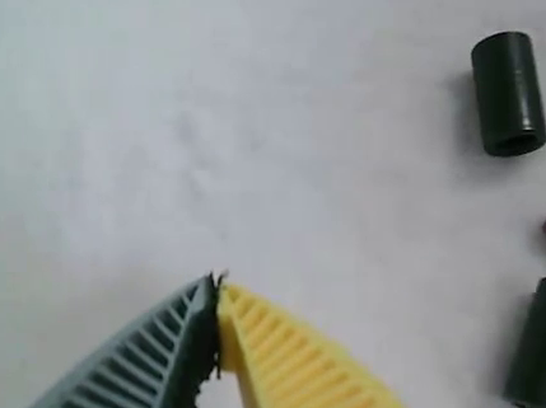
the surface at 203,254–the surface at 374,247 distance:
53 millimetres
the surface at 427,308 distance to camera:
167 millimetres
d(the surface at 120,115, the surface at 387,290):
112 millimetres
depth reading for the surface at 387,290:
170 millimetres
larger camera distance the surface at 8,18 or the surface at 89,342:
the surface at 8,18
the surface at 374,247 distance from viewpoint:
175 millimetres
